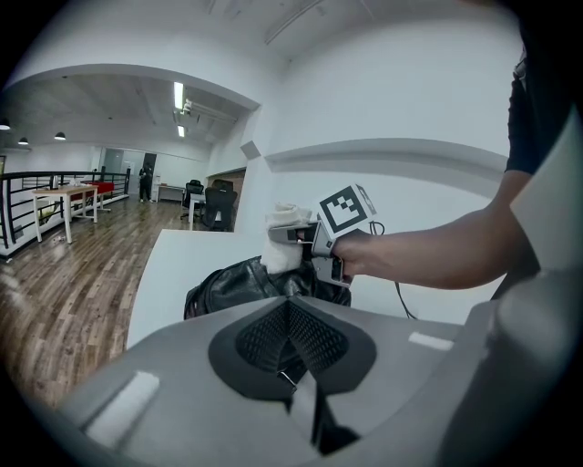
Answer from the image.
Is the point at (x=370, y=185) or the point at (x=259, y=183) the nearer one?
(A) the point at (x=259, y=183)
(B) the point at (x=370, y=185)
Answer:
B
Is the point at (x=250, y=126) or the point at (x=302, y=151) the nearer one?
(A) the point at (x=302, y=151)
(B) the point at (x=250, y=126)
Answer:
A
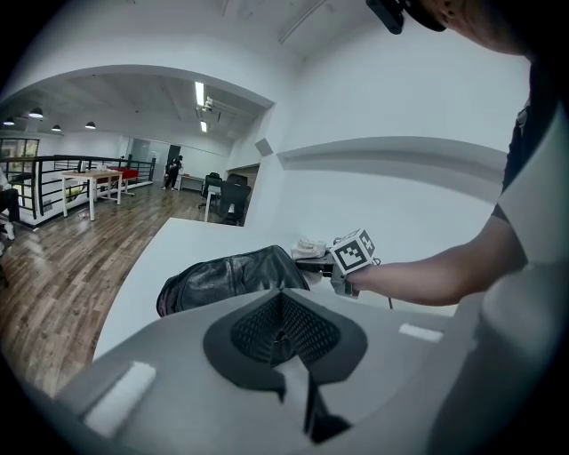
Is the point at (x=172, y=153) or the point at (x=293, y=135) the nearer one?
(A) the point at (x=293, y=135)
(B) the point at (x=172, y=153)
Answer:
A
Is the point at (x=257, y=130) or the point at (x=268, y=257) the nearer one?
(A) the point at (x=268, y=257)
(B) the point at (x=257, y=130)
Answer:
A
